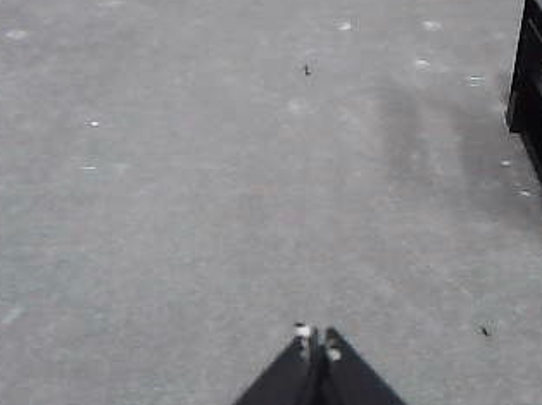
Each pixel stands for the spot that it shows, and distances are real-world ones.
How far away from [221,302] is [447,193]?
0.132 m

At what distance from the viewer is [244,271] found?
1.101 feet

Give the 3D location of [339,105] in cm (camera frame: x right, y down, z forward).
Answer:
(4.1, -5.8, 46.5)

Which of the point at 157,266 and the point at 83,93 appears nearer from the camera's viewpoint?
the point at 157,266

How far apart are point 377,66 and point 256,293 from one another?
0.795 feet

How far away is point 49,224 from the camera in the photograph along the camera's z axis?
369mm

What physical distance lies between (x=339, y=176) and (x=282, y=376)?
293 mm

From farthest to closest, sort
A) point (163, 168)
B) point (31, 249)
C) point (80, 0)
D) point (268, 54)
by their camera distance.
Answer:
point (80, 0) → point (268, 54) → point (163, 168) → point (31, 249)

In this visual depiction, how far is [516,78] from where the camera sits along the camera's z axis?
426mm

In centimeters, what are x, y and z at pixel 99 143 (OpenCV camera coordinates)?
(-9.3, -3.2, 43.3)

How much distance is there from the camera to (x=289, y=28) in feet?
1.882

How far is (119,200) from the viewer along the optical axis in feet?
1.262

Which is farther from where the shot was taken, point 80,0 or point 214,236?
point 80,0

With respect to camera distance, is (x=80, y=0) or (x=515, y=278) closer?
(x=515, y=278)

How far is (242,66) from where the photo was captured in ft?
1.698

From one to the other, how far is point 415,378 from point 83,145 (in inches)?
9.24

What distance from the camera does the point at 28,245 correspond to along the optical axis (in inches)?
14.01

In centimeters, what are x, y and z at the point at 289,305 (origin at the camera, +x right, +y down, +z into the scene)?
(0.7, 4.2, 31.5)

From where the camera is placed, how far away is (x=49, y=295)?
1.070ft

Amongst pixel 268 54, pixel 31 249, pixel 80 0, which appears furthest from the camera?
pixel 80 0

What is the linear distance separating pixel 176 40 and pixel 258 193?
0.213 meters

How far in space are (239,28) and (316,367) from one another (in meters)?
0.488

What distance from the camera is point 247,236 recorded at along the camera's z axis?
0.356m
